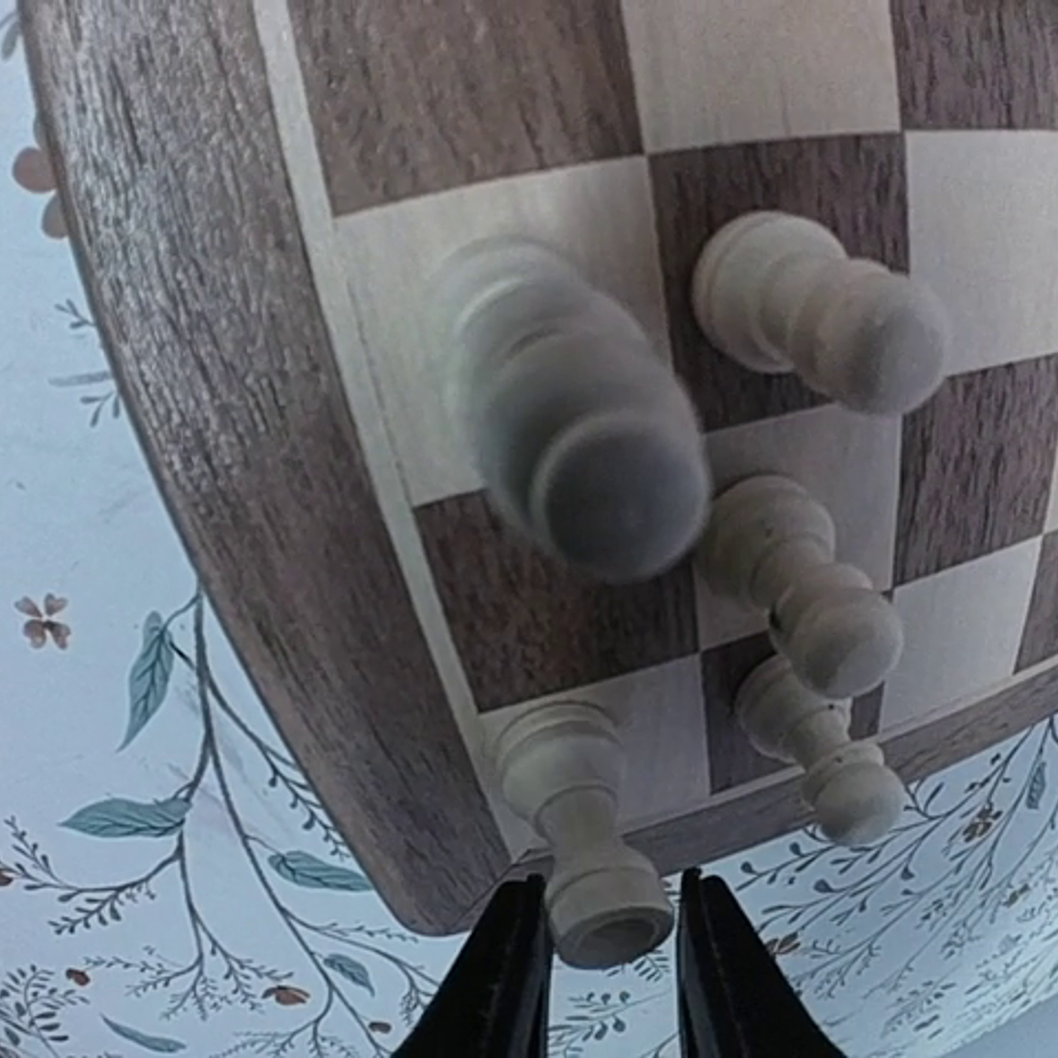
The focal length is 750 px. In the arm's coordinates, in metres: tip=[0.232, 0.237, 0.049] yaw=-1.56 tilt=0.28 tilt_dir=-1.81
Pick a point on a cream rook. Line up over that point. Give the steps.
Cream rook: at (565, 781)
Spot straight below the gripper: (579, 820)
Error right in the image ≈ -0.004 m
Error up in the image ≈ 0.019 m
Image right, in the arm's axes = (cos(yaw), sin(yaw)) = (cos(-1.56), sin(-1.56)) = (0.011, -1.000)
Image up, in the arm's axes = (-sin(yaw), cos(yaw)) = (1.000, 0.011)
Move = error right * image right + error up * image up = -0.004 * (0.011, -1.000) + 0.019 * (1.000, 0.011) = (0.019, 0.004) m
Goal = tip + move = (0.232, 0.237) + (0.019, 0.004) = (0.251, 0.241) m
Length of the move = sqrt(0.019^2 + 0.004^2) = 0.019 m
Lined up before the move (within 0.02 m)? 0.019 < 0.02, so yes
